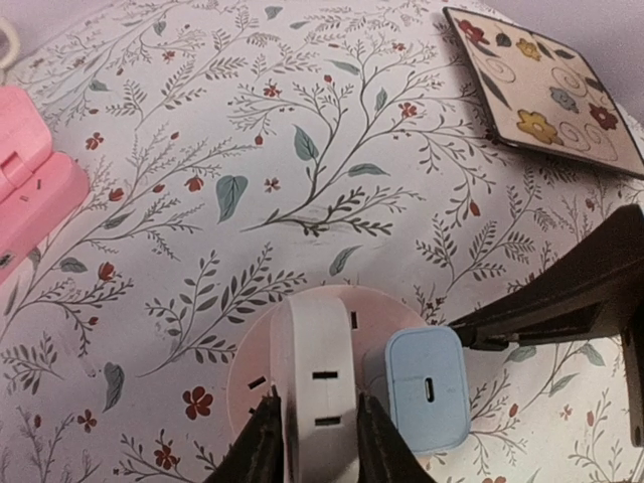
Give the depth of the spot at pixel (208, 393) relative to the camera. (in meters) 0.155 m from the camera.
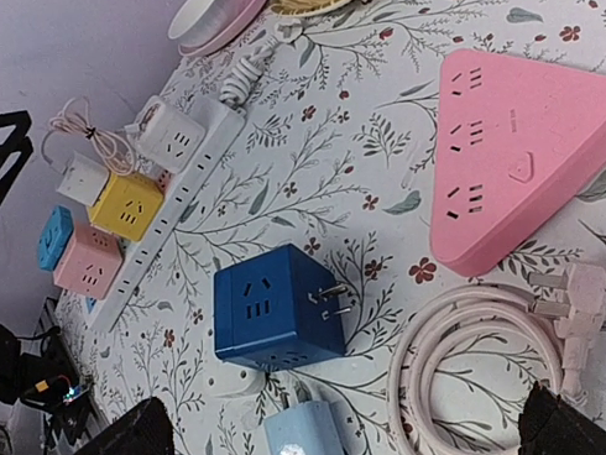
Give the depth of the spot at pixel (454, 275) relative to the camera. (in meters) 0.233 m from the camera.
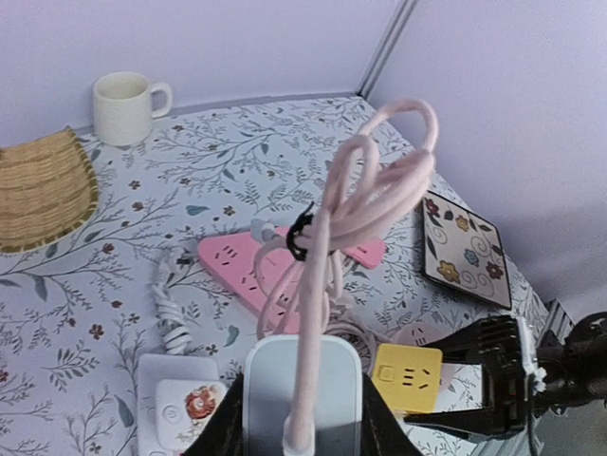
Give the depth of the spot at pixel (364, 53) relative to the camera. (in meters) 0.728 m from the camera.
